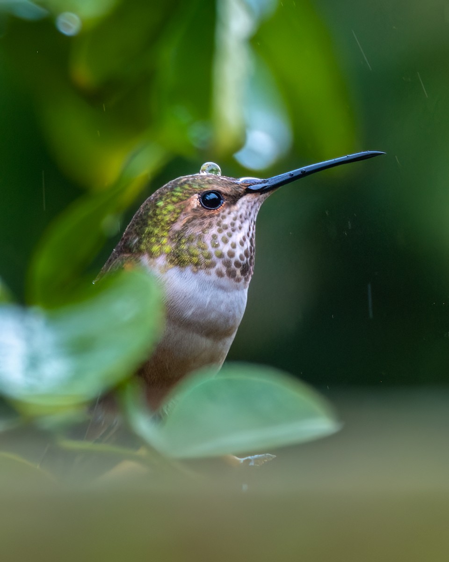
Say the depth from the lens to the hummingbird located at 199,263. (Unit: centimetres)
11.3 cm.
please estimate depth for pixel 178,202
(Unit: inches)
Depth: 4.6 in.
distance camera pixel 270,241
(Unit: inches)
5.2 in or so.
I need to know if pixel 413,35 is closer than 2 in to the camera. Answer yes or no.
no
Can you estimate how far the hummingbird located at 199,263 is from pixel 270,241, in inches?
approx 0.9 in
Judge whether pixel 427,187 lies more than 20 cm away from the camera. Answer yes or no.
no
